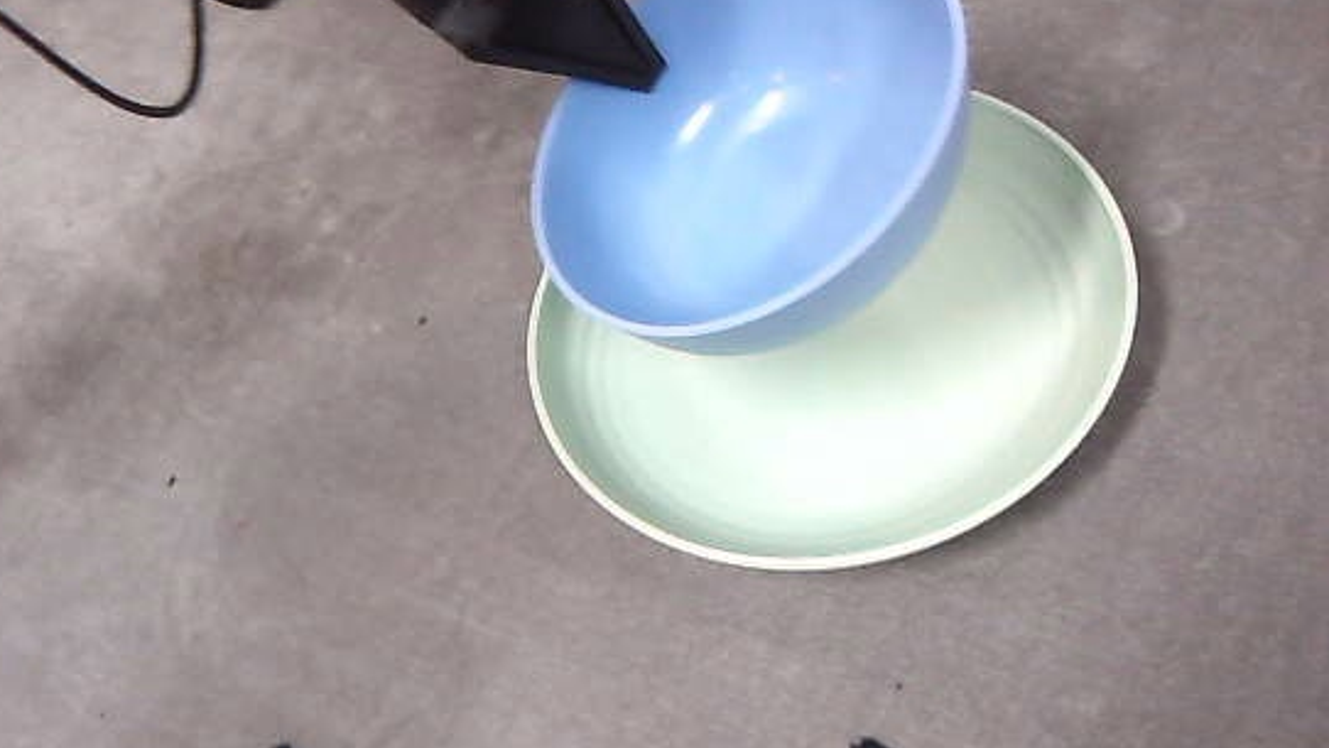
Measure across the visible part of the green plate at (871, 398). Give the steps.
Physical size ≈ 19.0 cm
Edges: (573, 477), (1131, 249)
Size in the image = √((1131 - 573)² + (477 - 249)²) = 603 px
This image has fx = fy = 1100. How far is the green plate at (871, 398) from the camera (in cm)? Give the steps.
Distance from the camera = focal length · physical size / size in the image = 1100 · 19.0 / 603 = 34.7 cm
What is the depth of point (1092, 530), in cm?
33.9
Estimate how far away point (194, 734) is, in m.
0.400
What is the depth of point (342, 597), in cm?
40.7
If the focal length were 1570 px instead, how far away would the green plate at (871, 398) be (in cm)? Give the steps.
Distance from the camera = focal length · physical size / size in the image = 1570 · 19.0 / 603 = 49.5 cm
